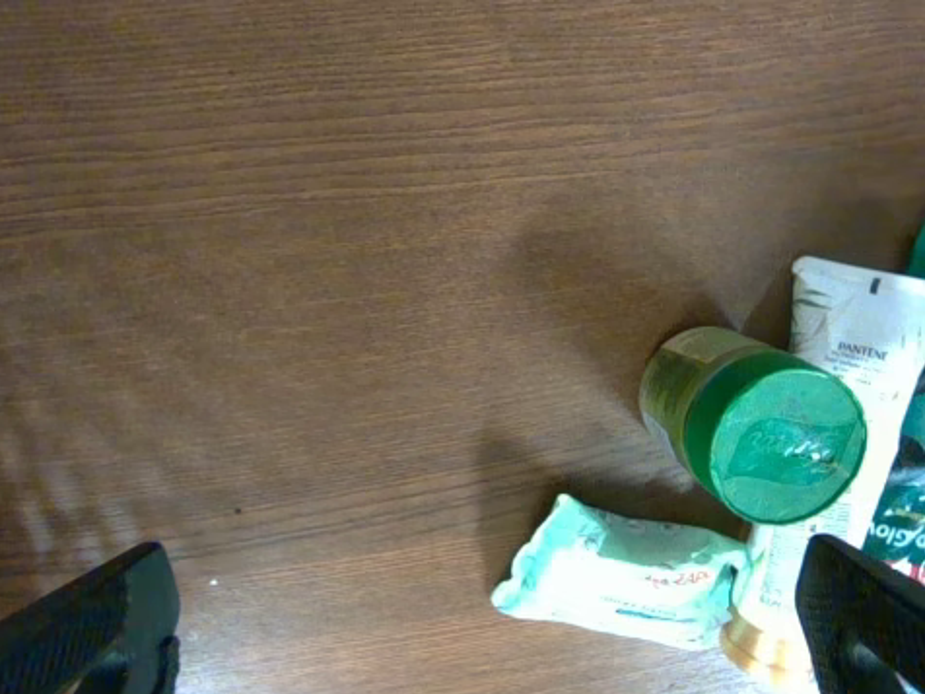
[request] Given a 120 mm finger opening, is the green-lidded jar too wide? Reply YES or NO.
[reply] NO
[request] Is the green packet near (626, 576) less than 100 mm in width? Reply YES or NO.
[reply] YES
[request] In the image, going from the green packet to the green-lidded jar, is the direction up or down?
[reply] up
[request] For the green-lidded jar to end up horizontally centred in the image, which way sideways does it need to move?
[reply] left
